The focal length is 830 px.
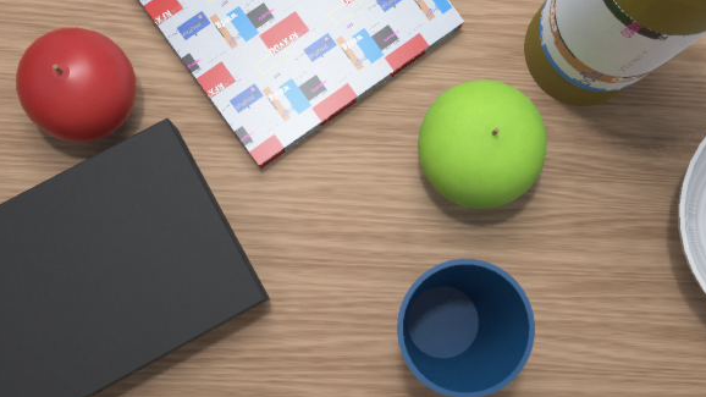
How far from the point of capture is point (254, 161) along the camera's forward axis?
1.732 feet

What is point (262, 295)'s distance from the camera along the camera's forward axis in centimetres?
48.4

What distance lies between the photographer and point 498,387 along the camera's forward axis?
0.425m

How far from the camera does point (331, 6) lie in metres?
0.524

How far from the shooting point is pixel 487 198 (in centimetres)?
47.7

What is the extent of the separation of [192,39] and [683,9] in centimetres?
29.1

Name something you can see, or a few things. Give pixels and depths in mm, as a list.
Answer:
- cup (465, 329): 516 mm
- box (83, 280): 482 mm

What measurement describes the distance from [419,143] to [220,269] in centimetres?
13.8

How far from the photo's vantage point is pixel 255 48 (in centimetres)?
52.0

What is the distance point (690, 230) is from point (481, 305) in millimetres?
142

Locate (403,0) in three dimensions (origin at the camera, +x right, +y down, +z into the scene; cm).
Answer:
(3.2, -12.5, 52.6)

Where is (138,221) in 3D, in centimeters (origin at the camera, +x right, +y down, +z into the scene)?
(-12.4, 1.4, 48.6)

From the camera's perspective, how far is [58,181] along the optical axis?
1.600 feet

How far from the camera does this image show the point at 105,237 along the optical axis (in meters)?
0.485
